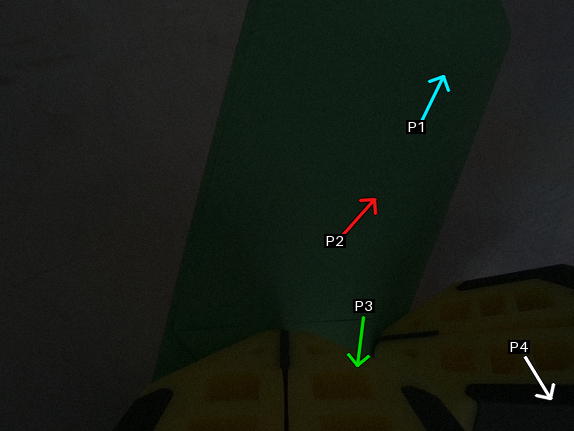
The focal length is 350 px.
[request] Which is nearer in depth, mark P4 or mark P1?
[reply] Mark P4
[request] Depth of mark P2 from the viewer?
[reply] 102 millimetres
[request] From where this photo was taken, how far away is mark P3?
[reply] 70 millimetres
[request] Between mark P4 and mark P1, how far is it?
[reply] 89 millimetres
